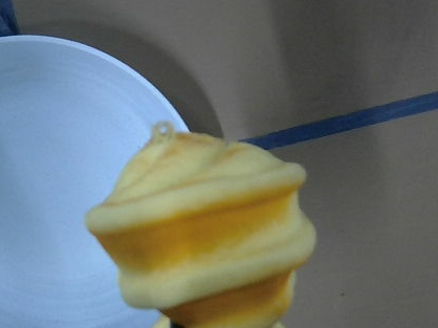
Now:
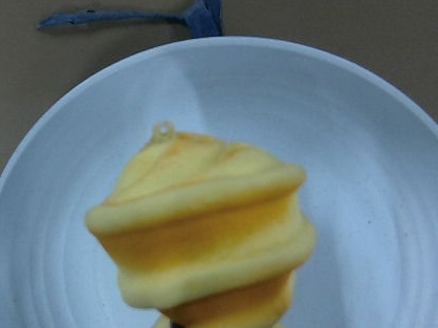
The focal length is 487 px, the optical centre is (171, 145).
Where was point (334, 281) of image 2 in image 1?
hidden
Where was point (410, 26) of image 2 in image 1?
[138, 9]
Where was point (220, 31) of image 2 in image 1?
[15, 30]
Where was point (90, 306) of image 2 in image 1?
out of view
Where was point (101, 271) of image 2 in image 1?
out of view
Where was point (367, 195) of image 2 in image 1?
[133, 128]
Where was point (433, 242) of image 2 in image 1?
hidden
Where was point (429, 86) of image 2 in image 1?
[159, 48]
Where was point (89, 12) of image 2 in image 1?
out of view
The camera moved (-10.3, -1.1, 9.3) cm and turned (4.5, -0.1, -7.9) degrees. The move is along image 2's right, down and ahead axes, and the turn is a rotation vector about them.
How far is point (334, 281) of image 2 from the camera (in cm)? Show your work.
Same point in image 1: hidden, so can't triangulate
Estimated depth ~ 20.9 cm
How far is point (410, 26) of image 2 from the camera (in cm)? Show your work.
Same point in image 1: (138, 9)
Lens distortion: small
Without the rotation = (138, 9) rotated by (-4.5, 0.1, 7.9) degrees = (156, 46)
Shift in x = 156 - 410 = -254 px
Pixels from centre = 156 - 171 = -15 px
Depth = (focal length * move right - pixels from centre * move ahead) / shift = (487 * (-10.3) - (-15) * 9.3) / (-254) = (-5016.1 - (-139.5)) / (-254) = -4876.6 / (-254) = 19.2 cm
